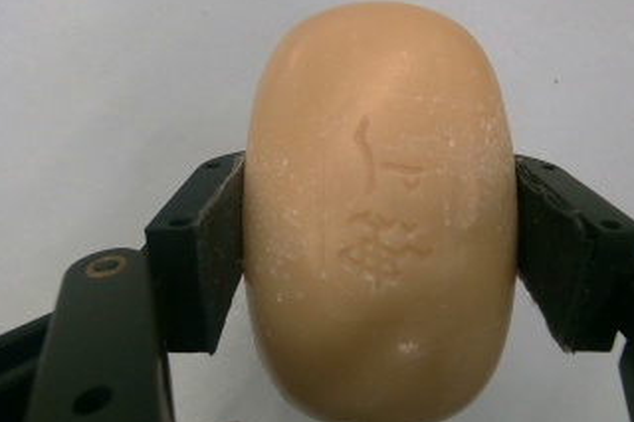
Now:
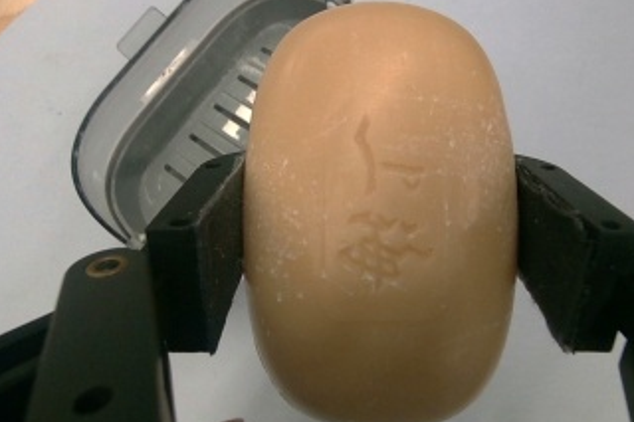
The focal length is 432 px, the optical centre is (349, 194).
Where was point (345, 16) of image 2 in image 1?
moved
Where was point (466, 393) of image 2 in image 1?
on the gripper
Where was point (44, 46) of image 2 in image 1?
out of view
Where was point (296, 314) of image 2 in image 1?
moved
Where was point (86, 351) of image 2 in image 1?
on the gripper
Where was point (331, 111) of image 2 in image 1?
moved
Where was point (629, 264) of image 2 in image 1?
on the gripper
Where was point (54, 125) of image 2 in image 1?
out of view
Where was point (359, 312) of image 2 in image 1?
moved
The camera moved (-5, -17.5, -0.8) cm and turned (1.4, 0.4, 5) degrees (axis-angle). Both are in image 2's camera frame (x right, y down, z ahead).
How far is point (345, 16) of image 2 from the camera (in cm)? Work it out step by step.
Same point in image 1: it moved, so can't triangulate
Estimated depth: about 9.1 cm
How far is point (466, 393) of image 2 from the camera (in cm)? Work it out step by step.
Same point in image 1: it moves with the camera, so can't triangulate
Estimated depth: about 8.3 cm
